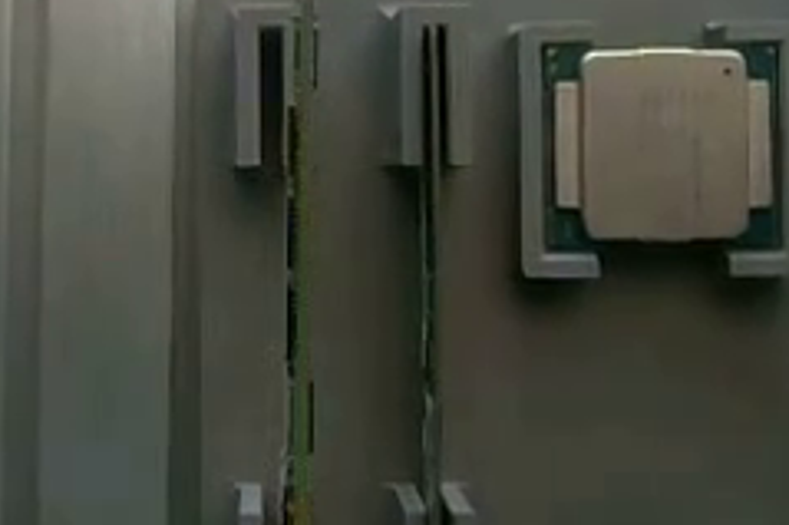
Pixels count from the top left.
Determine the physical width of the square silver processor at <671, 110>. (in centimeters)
3.9

